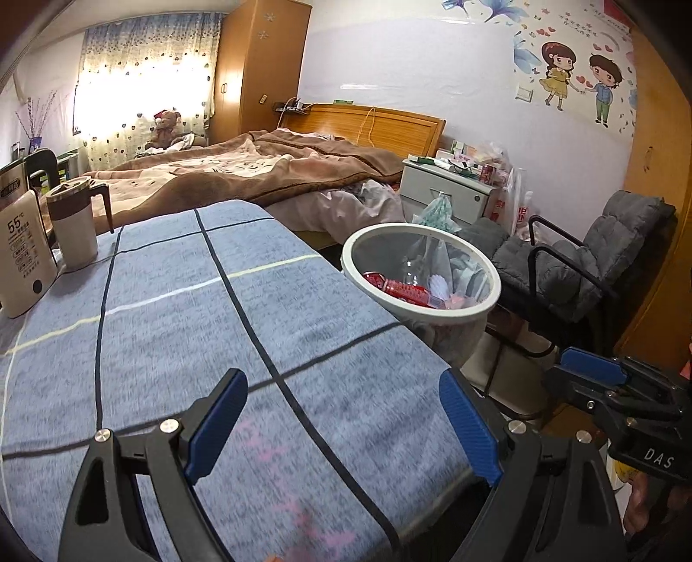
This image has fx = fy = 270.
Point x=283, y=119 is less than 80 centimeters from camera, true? No.
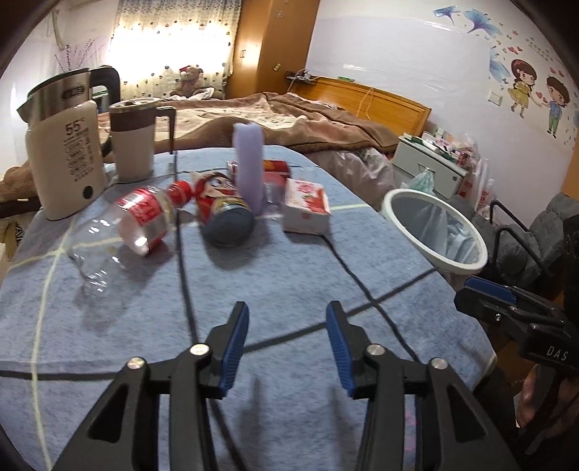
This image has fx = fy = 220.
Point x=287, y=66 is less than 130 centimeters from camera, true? No.
